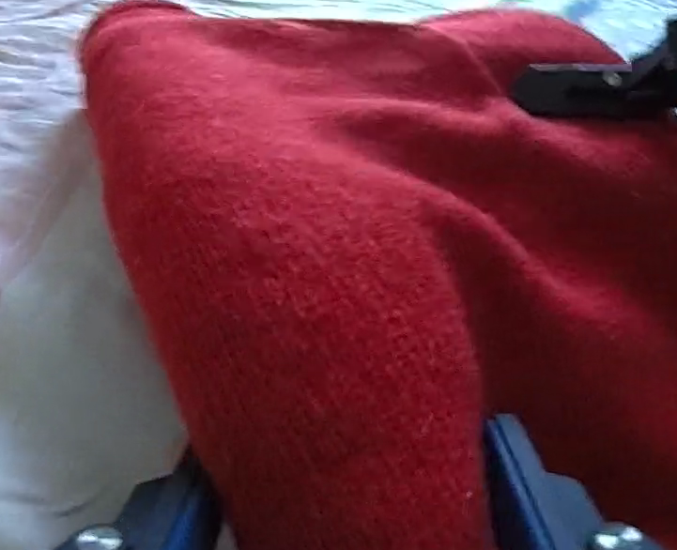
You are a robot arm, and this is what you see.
the spot at pixel (83, 479) depth	114 mm.
pixel of the red knit garment	(369, 226)
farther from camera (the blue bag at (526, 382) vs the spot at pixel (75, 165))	Blue bag not visible.
measured distance the spot at pixel (495, 330) to the spot at pixel (20, 116)	204 mm.
